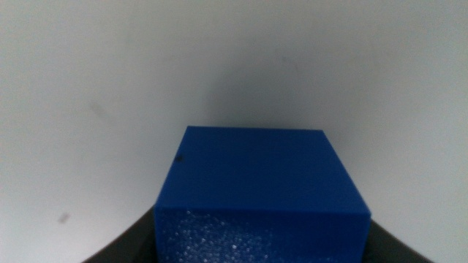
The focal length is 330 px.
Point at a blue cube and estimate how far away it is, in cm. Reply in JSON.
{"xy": [260, 203], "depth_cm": 8.4}
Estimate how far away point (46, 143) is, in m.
0.16
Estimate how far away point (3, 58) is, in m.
0.15
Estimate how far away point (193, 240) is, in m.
0.08
